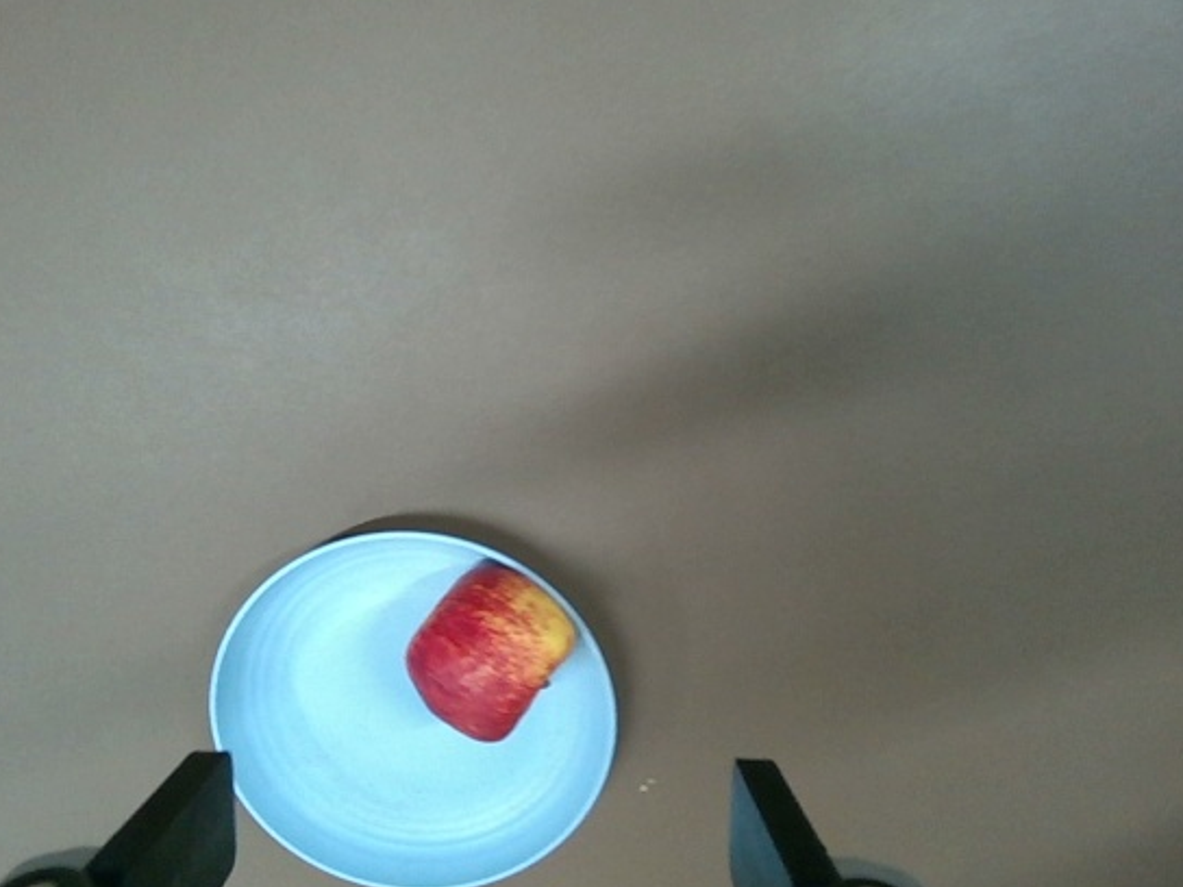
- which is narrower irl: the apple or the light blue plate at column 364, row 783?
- the apple
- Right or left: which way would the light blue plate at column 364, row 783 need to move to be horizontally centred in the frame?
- right
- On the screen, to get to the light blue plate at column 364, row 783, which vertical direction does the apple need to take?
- down
